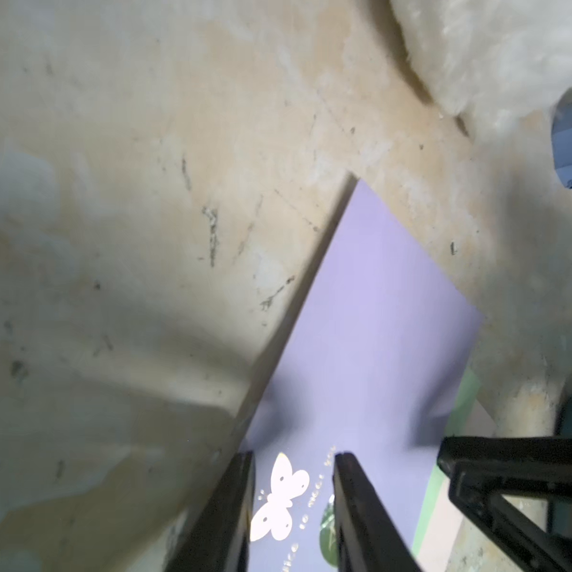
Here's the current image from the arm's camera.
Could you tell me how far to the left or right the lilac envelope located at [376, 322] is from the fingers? 3.3 cm right
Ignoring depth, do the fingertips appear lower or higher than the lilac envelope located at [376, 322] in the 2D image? lower
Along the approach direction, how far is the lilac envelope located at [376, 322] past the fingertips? 5.2 cm
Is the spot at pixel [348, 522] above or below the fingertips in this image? below
